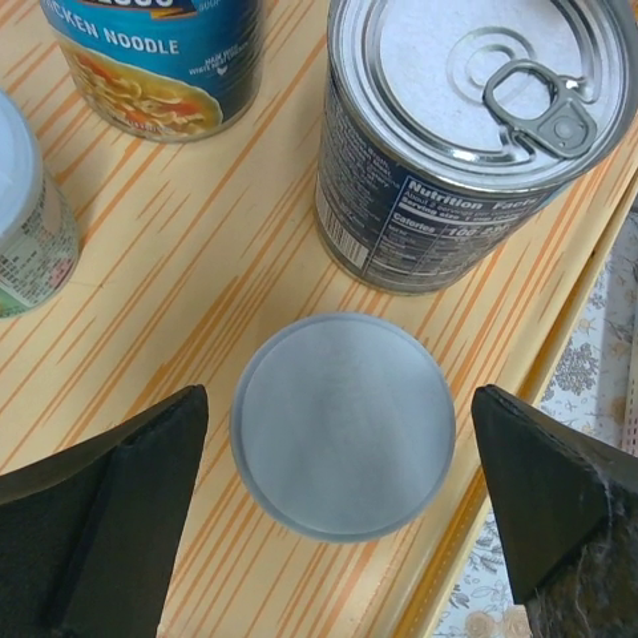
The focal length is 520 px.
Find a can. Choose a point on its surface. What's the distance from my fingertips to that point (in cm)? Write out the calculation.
Where the fingertips would meet: at (340, 390), depth ≈ 14.9 cm
Can: at (468, 106), depth ≈ 13.2 cm
Ahead = object depth - fingertip depth = 13.2 - 14.9 = -1.7 cm
Right of the fingertips ≈ 3.3 cm
Down from the fingertips ≈ -7.4 cm
Total distance = sqrt(ahead^2 + right^2 + down^2) = sqrt((-1.7)^2 + 3.3^2 + (-7.4)^2) = 8.3 cm
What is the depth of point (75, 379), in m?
0.20
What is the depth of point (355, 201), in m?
0.17
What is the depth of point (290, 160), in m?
0.24
